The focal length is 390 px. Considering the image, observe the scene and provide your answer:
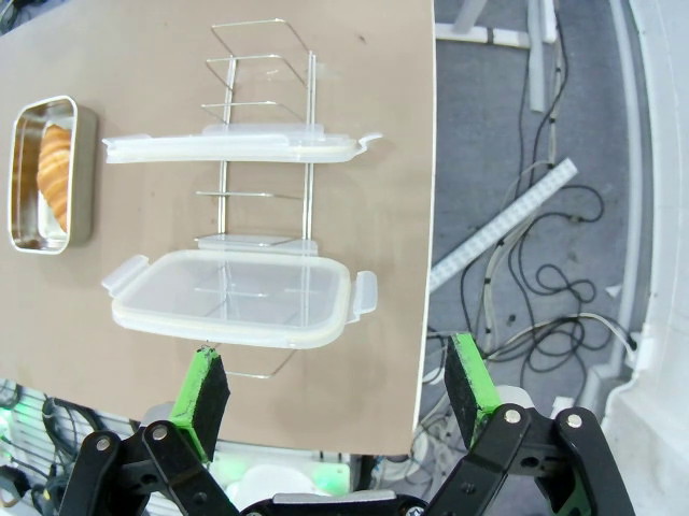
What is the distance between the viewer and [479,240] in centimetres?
123.0

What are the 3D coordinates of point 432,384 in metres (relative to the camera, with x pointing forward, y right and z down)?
(1.342, 0.315, 0.421)

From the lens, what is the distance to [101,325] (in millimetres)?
431

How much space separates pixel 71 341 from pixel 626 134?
1689 millimetres

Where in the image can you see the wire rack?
(254, 104)

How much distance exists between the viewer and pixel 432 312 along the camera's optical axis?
130.5cm

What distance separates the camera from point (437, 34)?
1137mm

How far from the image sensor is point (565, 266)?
4.024 ft

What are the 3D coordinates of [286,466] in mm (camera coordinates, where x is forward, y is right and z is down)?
(585, -94, 328)

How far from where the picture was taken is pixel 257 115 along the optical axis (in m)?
0.377

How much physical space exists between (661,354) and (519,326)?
560mm

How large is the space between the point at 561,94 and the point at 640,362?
100.5 cm

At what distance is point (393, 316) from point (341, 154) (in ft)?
0.664

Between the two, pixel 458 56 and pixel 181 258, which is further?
pixel 458 56

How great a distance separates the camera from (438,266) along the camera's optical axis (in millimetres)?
1265

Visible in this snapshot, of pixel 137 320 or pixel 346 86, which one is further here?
pixel 346 86

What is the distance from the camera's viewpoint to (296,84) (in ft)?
1.209
